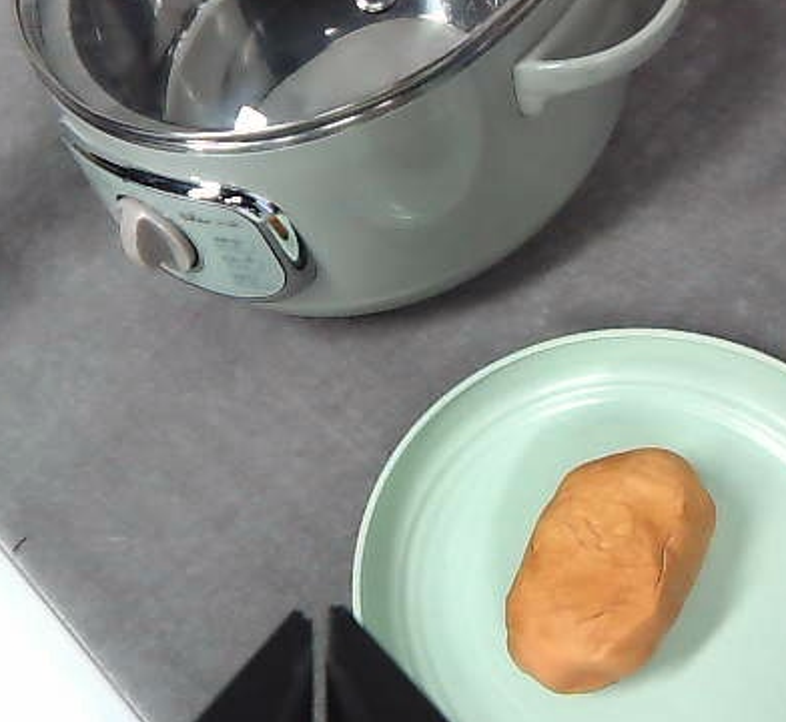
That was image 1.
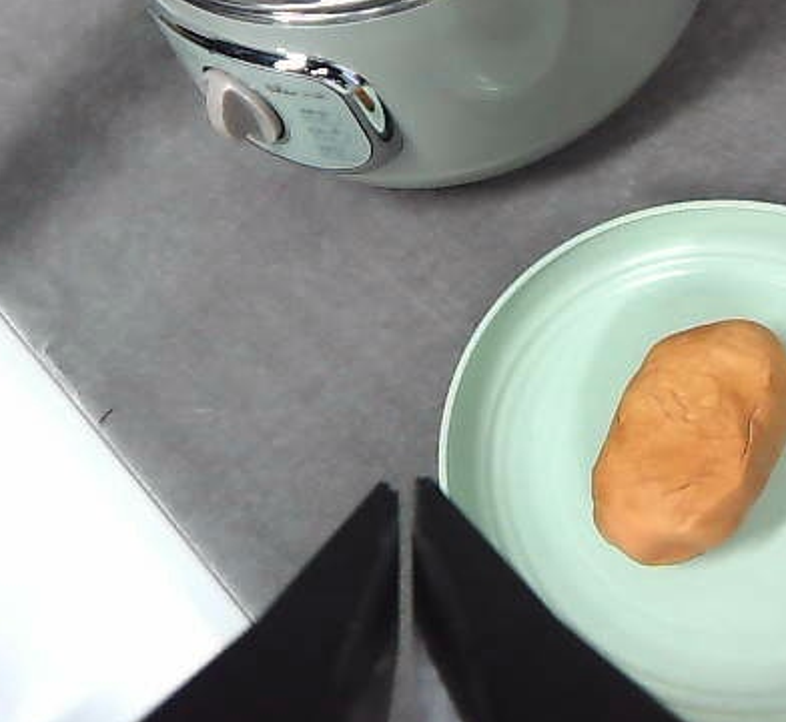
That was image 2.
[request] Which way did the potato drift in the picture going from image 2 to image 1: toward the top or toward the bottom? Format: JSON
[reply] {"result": "toward the bottom"}
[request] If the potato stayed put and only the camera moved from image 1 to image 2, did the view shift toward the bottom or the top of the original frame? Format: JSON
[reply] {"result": "the bottom"}
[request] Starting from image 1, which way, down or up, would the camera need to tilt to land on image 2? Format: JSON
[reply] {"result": "down"}
